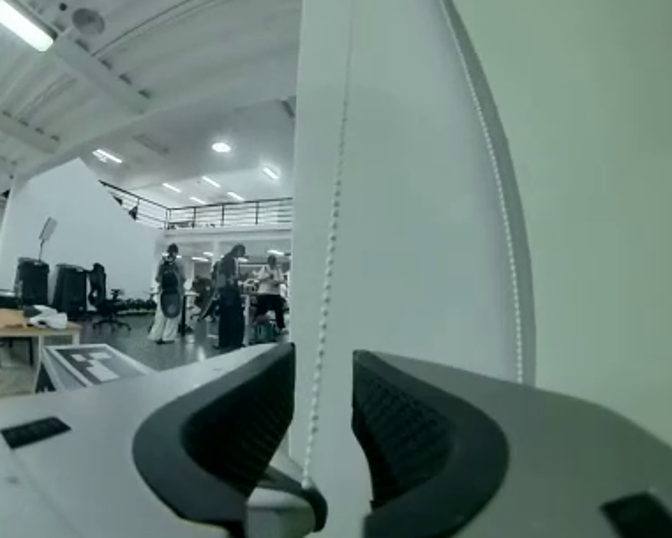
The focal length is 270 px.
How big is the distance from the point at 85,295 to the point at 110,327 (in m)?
0.704

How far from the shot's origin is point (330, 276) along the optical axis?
25.5 cm

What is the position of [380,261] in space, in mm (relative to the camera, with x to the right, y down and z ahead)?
(41, -6, 247)

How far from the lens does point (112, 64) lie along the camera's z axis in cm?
123.4

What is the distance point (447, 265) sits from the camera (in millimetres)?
235

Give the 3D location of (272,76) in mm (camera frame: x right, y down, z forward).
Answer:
(-430, -1283, 1474)

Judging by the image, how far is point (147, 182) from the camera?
12.245 ft

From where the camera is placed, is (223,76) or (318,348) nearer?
(318,348)

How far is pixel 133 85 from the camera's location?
1.504 metres

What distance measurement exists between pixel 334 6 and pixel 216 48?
1.654 metres

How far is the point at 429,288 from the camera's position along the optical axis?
237mm

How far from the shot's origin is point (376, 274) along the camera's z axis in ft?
0.811

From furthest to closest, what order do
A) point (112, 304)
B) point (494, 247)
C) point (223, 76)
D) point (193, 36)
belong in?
1. point (112, 304)
2. point (223, 76)
3. point (193, 36)
4. point (494, 247)

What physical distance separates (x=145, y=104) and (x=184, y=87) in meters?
0.446

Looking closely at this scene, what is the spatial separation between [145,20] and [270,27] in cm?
80.1

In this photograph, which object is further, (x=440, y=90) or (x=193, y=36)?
(x=193, y=36)

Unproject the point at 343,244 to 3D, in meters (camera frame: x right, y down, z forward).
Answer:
(0.007, -0.023, 0.255)

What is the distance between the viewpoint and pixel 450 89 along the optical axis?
0.239 m

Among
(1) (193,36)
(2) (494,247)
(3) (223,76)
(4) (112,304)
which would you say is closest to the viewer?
(2) (494,247)

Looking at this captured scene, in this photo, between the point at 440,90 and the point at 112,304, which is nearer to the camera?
the point at 440,90

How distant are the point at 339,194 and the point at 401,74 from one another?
6.45 inches

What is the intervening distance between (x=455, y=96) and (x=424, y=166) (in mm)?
96

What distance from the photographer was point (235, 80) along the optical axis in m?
1.510
